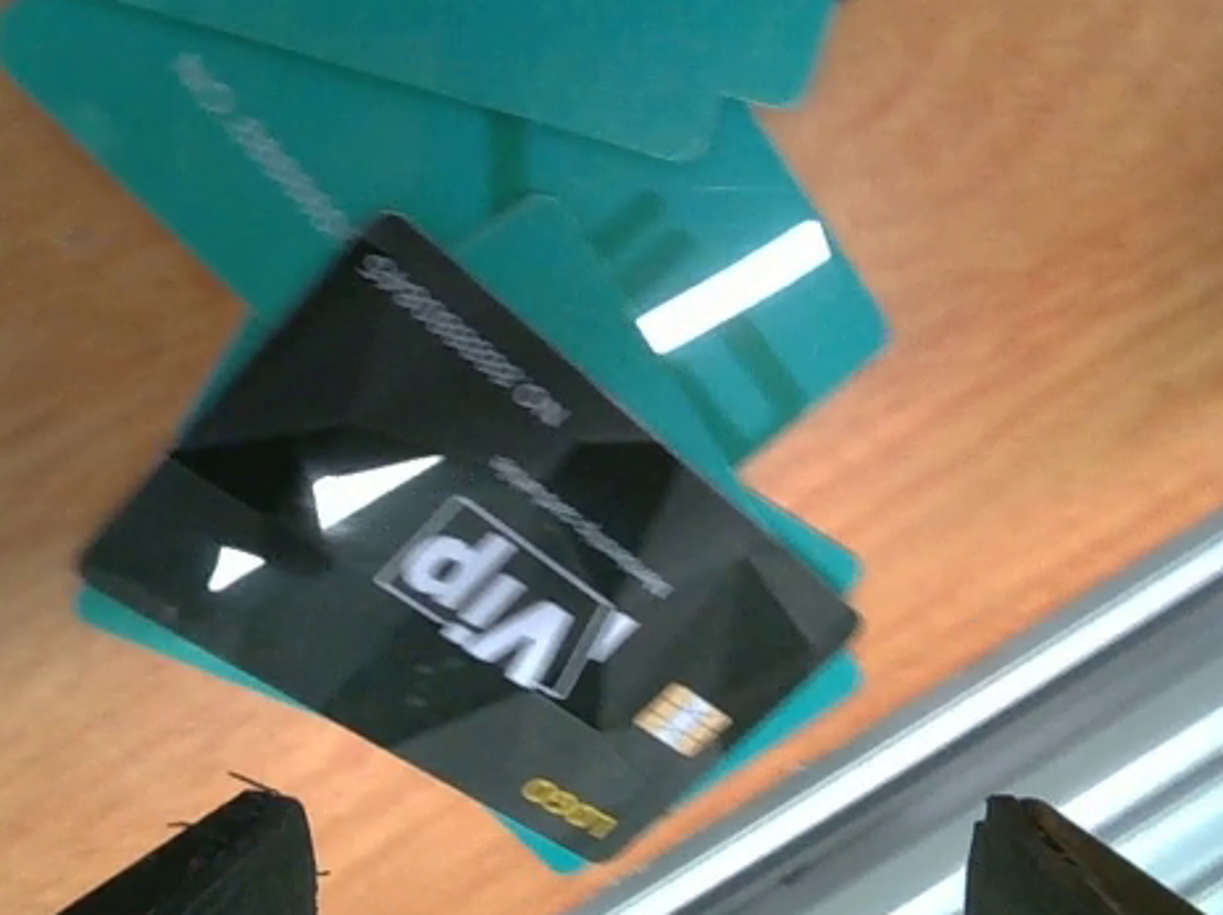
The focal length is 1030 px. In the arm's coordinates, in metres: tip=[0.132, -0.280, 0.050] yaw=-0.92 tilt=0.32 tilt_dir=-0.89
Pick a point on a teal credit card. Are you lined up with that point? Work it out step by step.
Teal credit card: at (259, 148)
Spot straight below the gripper: (542, 627)
Error right in the image: about -0.026 m
Error up in the image: about 0.059 m
Image right, in the arm's axes = (cos(yaw), sin(yaw)) = (cos(-0.92), sin(-0.92)) = (0.606, -0.796)
Image up, in the arm's axes = (-sin(yaw), cos(yaw)) = (0.796, 0.606)
Move = error right * image right + error up * image up = -0.026 * (0.606, -0.796) + 0.059 * (0.796, 0.606) = (0.031, 0.056) m
Goal = tip + move = (0.132, -0.280) + (0.031, 0.056) = (0.163, -0.224) m
Length of the move = sqrt(0.031^2 + 0.056^2) = 0.064 m
Lined up (within 0.02 m)? 0.064 >= 0.02, so no
